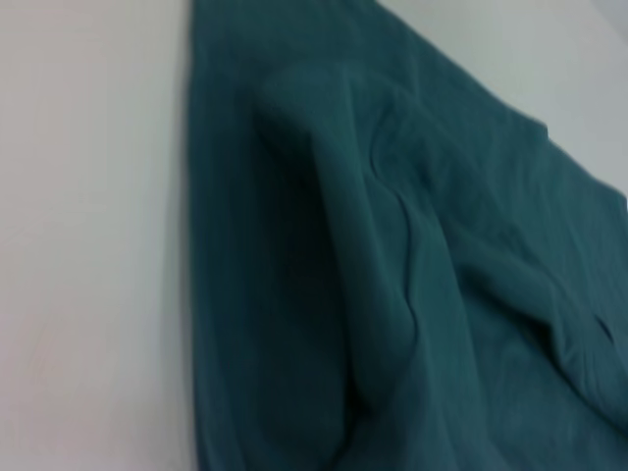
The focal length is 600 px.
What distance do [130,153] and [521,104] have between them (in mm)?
424

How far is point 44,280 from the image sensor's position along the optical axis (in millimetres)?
193

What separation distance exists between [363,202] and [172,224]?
0.262ft

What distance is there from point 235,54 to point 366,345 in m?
0.16

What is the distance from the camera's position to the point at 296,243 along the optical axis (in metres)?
0.28

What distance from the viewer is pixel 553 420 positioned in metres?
0.37

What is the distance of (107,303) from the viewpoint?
20.4cm

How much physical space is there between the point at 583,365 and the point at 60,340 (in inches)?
13.39

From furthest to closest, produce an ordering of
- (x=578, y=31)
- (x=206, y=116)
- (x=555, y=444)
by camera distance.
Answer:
1. (x=578, y=31)
2. (x=555, y=444)
3. (x=206, y=116)

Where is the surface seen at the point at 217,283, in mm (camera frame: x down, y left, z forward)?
(17, 36, 237)

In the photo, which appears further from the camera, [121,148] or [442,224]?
[442,224]

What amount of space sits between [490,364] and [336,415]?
14.1 centimetres

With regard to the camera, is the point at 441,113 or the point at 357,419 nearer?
the point at 357,419

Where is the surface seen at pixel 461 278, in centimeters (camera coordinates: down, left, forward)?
(2.3, -9.2, 35.9)

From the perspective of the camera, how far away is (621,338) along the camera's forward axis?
0.49 metres

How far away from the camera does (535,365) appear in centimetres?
38.2

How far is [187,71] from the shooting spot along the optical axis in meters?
0.27

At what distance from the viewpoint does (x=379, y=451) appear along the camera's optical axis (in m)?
0.23

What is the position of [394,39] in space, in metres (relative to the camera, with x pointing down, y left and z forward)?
(-0.142, -0.062, 0.427)

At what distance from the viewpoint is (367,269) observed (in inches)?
9.62

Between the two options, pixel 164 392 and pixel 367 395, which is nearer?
pixel 164 392

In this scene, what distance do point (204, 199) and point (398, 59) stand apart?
0.23 meters

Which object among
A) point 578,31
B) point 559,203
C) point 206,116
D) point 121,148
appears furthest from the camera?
point 578,31
